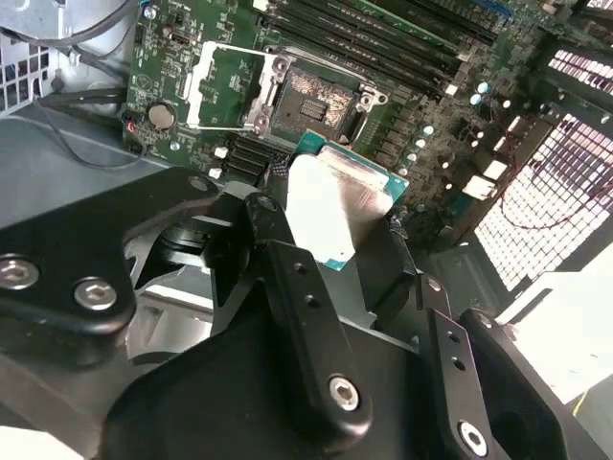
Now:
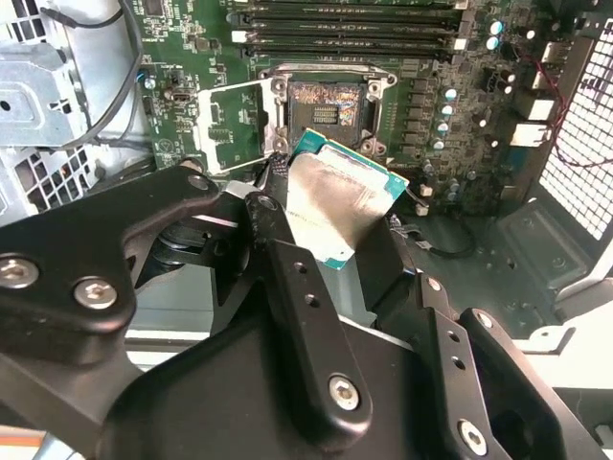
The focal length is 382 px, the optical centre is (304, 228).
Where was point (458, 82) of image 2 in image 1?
[437, 122]
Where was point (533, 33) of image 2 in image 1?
[508, 103]
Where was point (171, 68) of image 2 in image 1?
[179, 7]
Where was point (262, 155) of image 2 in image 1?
[241, 126]
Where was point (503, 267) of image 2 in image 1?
hidden
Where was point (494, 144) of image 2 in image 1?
[448, 186]
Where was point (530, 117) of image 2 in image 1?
[484, 173]
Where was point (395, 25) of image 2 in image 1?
[402, 51]
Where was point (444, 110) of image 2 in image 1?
[418, 143]
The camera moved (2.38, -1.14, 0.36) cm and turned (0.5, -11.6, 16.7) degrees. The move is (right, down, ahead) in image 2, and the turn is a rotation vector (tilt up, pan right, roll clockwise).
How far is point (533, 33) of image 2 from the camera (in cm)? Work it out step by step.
In image 1: (508, 103)
Lens distortion: small
With the camera's turn undone = (508, 103) rotated by (-0.5, 11.6, -16.7) degrees = (566, 18)
Disparity in x = 566 - 533 = 33 px
Pixels from centre = 566 - 304 = 262 px
Depth = (focal length * move right - pixels from centre * move ahead) / disparity = (382 * 2.38 - 262 * 0.36) / 33 = (909.16 - 94.32) / 33 = 814.84 / 33 = 24.7 cm
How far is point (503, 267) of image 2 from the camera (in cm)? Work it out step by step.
In image 1: hidden, so can't triangulate
Estimated depth ≈ 28.2 cm
